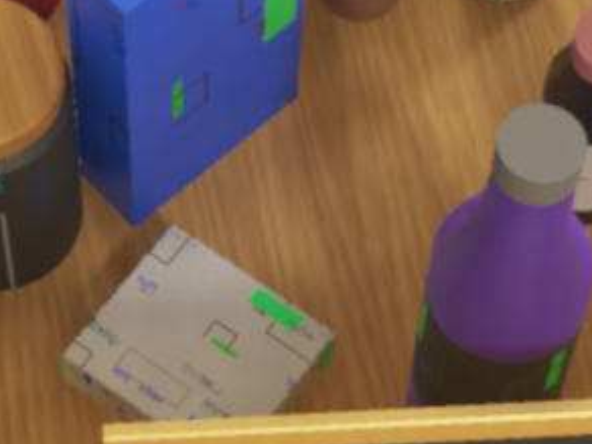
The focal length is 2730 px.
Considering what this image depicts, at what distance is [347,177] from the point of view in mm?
1167

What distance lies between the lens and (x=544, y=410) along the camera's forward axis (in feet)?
3.001

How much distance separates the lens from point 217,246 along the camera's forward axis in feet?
3.774

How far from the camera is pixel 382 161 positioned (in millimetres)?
1171

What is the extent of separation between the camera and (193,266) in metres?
1.117

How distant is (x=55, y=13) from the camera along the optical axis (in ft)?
3.930

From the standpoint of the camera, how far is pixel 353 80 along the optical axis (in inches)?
46.76

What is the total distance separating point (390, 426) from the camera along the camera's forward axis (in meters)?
0.910

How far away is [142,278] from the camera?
3.655 ft
